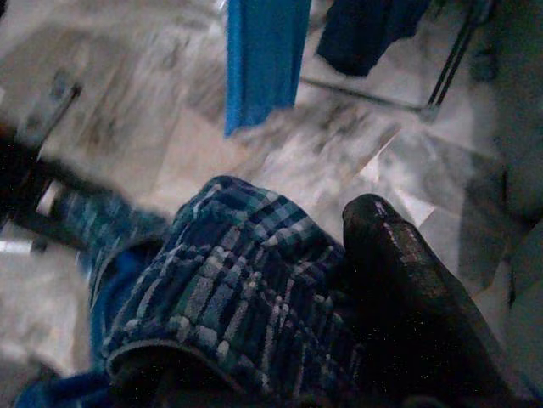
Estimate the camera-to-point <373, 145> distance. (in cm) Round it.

111 centimetres.

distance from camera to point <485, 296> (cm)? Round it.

87 centimetres.

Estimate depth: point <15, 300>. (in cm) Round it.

84 centimetres.

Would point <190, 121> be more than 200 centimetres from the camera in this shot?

Nope.

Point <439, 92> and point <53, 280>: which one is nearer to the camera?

Point <53, 280>.

